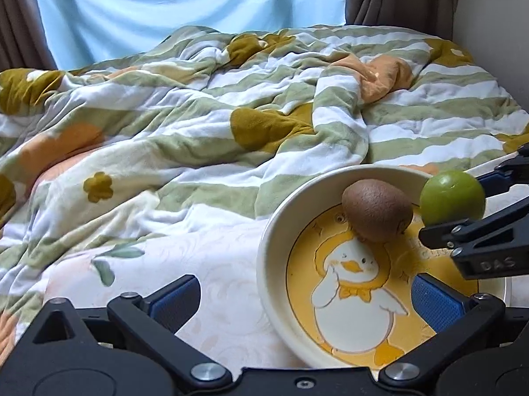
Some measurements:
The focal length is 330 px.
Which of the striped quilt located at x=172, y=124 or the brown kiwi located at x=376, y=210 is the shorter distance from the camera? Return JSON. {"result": "brown kiwi"}
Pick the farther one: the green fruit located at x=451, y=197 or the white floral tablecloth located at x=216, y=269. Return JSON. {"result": "white floral tablecloth"}
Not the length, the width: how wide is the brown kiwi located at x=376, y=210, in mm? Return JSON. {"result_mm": 53}
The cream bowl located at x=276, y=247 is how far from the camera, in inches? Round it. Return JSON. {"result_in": 10}
